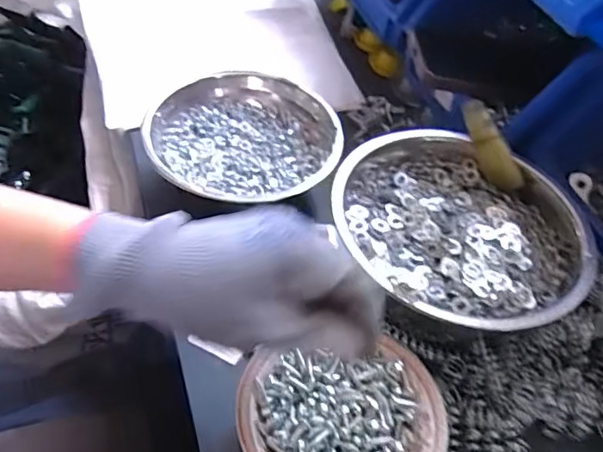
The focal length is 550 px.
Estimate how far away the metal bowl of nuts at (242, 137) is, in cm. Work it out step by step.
Edges: (141, 134), (343, 134)
Real size ≈ 18.3 cm
Size in the image = 343 - 141 = 202 px
Depth = focal length * real size / size in the image = 550 * 18.3 / 202 = 49.8 cm
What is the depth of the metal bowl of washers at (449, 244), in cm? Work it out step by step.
Edges: (337, 231), (592, 231)
Real size ≈ 19.1 cm
Size in the image = 592 - 337 = 255 px
Depth = focal length * real size / size in the image = 550 * 19.1 / 255 = 41.2 cm
